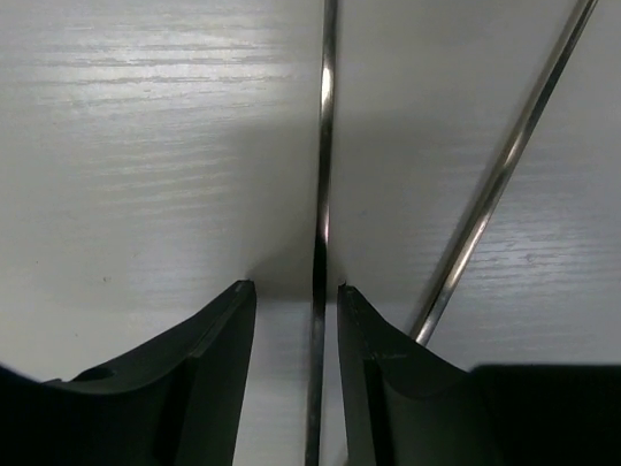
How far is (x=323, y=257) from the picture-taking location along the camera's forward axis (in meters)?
0.147

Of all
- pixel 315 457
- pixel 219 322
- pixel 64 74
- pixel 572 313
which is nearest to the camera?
pixel 219 322

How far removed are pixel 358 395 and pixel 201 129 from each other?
0.087m

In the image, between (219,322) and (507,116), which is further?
(507,116)

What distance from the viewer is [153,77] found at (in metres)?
0.127

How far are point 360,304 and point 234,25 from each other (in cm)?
8.2

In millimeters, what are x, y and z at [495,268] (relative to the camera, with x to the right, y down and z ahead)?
(60, 12, 147)

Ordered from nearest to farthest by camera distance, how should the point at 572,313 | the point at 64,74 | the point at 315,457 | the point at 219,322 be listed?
the point at 219,322 → the point at 64,74 → the point at 572,313 → the point at 315,457

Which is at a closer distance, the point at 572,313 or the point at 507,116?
the point at 507,116

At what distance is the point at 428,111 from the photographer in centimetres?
12.9

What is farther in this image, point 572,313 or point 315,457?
point 315,457

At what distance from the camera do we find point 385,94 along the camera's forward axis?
128 millimetres

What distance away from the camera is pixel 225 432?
0.346ft

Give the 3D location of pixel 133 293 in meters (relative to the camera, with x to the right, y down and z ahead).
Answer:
(-0.060, 0.021, 0.154)

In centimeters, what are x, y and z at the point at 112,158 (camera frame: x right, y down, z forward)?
(-6.0, -2.3, 13.6)

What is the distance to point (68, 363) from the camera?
0.165 meters

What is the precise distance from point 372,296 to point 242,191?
0.182ft

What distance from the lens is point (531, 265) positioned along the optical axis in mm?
147

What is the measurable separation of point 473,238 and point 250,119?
7.8cm

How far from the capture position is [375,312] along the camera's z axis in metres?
0.114

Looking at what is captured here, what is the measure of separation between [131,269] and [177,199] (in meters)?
0.031

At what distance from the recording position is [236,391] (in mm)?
119

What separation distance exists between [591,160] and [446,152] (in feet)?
0.143
